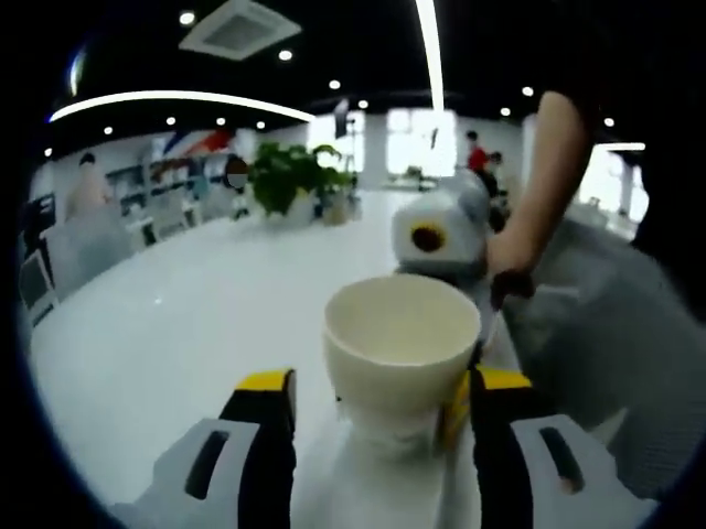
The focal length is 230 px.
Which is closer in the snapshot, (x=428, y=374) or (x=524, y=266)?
(x=428, y=374)

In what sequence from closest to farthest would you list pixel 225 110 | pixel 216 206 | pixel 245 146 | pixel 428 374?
1. pixel 428 374
2. pixel 216 206
3. pixel 225 110
4. pixel 245 146

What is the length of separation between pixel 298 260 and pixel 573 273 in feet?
1.603

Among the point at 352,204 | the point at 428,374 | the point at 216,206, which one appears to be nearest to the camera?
the point at 428,374

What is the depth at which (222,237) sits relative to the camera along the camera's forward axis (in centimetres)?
67.5

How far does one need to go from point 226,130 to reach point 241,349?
642.9cm

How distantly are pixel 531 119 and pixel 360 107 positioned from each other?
391.8 centimetres

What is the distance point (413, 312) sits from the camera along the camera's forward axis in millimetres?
118

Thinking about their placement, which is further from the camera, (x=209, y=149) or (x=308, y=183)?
(x=209, y=149)

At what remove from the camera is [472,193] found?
0.548 feet

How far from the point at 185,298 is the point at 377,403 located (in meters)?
0.412

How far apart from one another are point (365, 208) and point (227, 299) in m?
0.850

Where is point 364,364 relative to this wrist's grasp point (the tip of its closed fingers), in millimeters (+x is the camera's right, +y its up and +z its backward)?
(-3, 15, 38)

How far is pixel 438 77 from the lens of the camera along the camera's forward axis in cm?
266.1

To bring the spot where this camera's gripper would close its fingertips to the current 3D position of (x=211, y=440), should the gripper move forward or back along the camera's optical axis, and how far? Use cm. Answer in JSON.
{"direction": "back", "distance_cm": 8.0}

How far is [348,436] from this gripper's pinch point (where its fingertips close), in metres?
0.084

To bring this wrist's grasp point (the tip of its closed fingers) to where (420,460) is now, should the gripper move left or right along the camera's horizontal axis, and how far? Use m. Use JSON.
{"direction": "right", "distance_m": 0.034}

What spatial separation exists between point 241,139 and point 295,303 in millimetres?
6472

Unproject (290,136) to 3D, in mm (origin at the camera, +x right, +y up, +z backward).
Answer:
(-2293, 3558, -5135)

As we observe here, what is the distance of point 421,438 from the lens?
0.147m

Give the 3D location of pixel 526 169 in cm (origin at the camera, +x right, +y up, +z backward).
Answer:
(327.1, 225.0, -406.3)

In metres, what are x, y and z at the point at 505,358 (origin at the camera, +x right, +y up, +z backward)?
(0.141, -0.096, -0.219)

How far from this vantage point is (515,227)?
21.6 centimetres

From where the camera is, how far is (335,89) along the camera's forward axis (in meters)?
3.792

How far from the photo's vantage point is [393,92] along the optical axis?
12.755 feet

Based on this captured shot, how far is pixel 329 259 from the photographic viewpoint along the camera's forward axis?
1.592ft

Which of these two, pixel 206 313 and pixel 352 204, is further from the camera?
pixel 352 204
